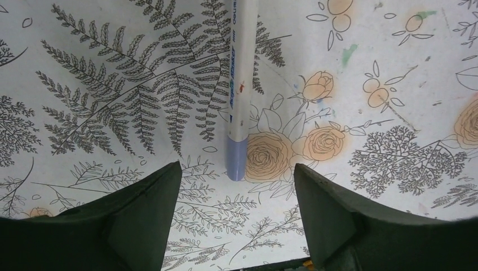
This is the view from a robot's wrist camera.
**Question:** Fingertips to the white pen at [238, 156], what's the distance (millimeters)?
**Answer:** 8 mm.

